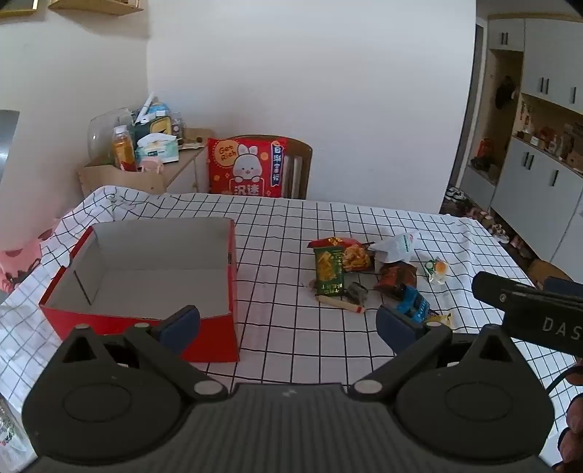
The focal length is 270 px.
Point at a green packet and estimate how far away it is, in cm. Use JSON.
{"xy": [328, 257], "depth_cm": 45.3}
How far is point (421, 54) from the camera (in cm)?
95.0
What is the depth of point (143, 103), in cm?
102.9
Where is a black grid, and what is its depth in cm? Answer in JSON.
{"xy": [292, 339], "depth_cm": 38.5}
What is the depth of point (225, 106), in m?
1.131
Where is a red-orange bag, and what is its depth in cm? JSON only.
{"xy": [243, 166], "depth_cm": 114.0}
